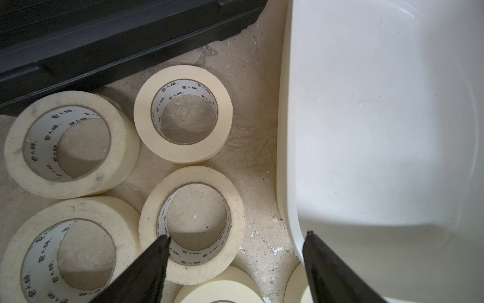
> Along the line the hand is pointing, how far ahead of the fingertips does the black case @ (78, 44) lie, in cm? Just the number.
12.9
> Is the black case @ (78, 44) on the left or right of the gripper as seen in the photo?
left
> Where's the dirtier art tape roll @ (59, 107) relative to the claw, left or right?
left
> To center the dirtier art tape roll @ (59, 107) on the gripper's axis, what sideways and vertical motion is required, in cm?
left 19.8, up 4.2
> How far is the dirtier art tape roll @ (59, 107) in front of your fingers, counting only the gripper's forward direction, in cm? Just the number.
12.2
